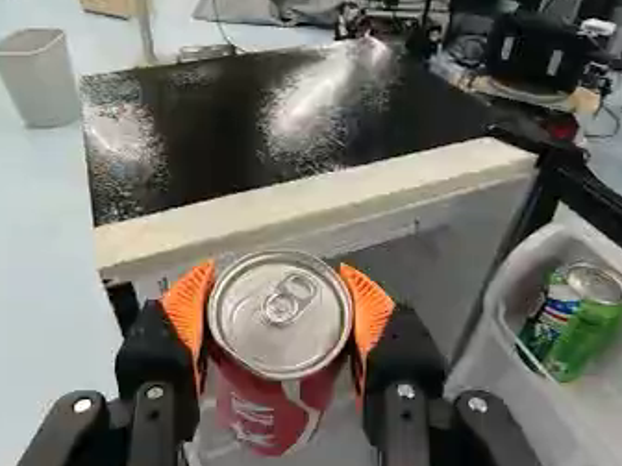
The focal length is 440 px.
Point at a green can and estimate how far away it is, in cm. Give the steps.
Location: (576, 322)
Edge pixels: (544, 375), (604, 264)
Size in the image = sqrt((604 - 544)**2 + (375 - 264)**2) = 126 px
Physical size ~ 12.2 cm
Distance from the camera = focal length * physical size / size in the image = 440 * 12.2 / 126 = 42.6 cm
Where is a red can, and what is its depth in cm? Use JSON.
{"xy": [282, 352], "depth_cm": 16.0}
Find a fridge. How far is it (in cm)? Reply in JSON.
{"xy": [311, 208], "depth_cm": 38.8}
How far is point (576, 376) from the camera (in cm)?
42.9
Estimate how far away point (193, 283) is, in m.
0.18
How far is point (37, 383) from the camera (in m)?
1.11
